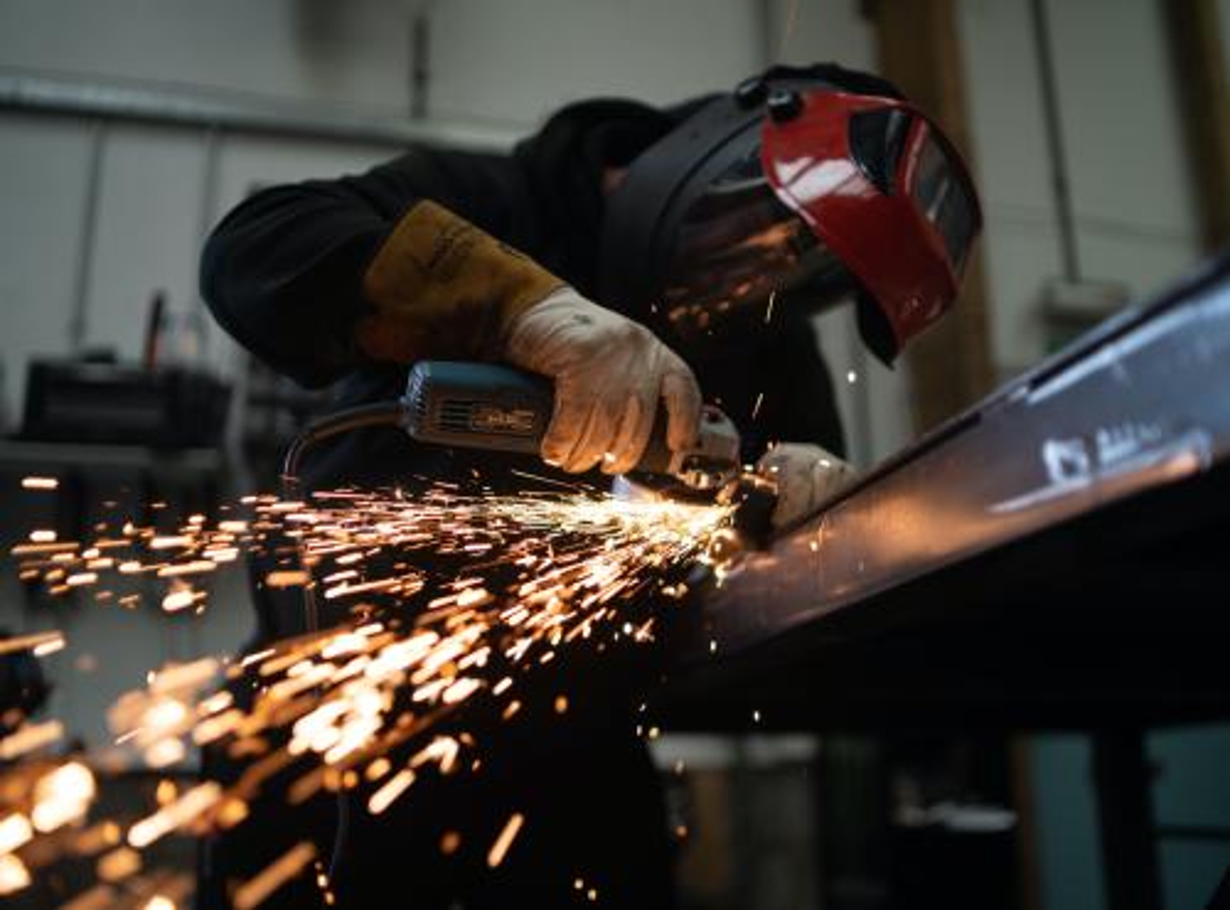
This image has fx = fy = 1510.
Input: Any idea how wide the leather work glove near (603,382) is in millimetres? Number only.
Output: 142
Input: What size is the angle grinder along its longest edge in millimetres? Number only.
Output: 310
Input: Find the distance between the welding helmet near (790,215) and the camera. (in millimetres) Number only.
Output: 1212
